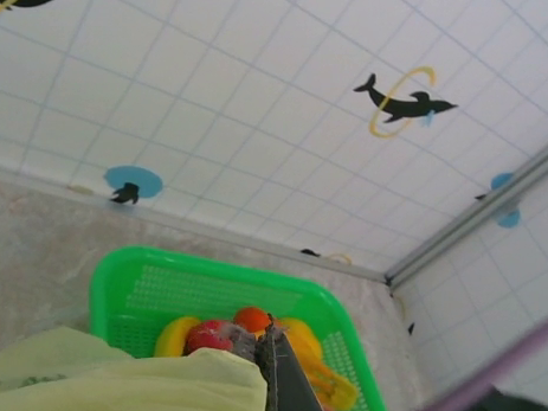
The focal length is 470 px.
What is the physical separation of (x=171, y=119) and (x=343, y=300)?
46.9cm

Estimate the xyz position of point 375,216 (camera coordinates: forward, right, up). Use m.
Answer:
(0.896, 0.193, -0.020)

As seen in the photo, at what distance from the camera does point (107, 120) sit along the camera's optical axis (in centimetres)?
60.3

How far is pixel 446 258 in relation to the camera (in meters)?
0.987

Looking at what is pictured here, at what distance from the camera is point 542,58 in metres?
0.698

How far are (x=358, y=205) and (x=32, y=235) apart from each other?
1.783 feet

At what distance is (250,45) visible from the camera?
57.4 cm

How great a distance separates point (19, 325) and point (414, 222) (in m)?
0.723

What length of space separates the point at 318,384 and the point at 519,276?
0.499 m

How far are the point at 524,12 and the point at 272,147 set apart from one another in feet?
1.275

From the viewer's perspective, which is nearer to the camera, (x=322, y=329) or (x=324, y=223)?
(x=322, y=329)

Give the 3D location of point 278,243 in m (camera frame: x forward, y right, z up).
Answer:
(0.889, 0.008, -0.072)

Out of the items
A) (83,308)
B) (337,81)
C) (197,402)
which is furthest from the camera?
(337,81)

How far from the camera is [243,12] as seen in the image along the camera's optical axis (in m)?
0.539

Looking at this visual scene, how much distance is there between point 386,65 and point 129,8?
34.6 centimetres

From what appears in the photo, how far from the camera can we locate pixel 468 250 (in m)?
0.954

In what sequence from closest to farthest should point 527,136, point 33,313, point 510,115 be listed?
1. point 33,313
2. point 510,115
3. point 527,136

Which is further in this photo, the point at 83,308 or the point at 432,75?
the point at 432,75

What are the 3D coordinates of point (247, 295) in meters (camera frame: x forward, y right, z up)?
(0.634, -0.036, -0.122)

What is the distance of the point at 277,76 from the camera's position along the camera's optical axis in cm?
61.5

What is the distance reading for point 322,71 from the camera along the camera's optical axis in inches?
24.70

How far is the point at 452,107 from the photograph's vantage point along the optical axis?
73.0cm

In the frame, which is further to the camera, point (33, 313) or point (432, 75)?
point (432, 75)
